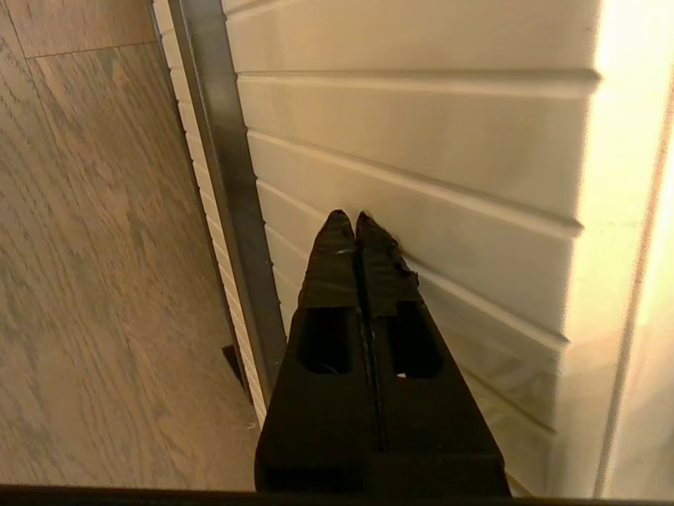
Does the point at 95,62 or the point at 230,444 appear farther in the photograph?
the point at 230,444

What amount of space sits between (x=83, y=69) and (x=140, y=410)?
0.356m

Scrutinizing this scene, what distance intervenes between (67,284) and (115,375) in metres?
0.116

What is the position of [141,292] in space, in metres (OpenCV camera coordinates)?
(-0.203, 0.041, 0.463)

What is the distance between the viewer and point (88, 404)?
46.9 centimetres

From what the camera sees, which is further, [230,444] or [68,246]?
[230,444]

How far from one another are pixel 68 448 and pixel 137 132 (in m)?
0.343

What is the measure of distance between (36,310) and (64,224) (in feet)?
0.289

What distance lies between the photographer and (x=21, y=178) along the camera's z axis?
0.377m

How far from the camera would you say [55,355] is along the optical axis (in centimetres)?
43.8

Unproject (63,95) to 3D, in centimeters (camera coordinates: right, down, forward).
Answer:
(-23.2, -13.4, 37.5)

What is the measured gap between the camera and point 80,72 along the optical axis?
14.82 inches

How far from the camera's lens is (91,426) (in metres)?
0.479

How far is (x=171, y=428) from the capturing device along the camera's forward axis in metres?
0.529

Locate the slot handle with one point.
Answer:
(216, 163)

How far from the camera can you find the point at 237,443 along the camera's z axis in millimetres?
583

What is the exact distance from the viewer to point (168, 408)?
519 mm
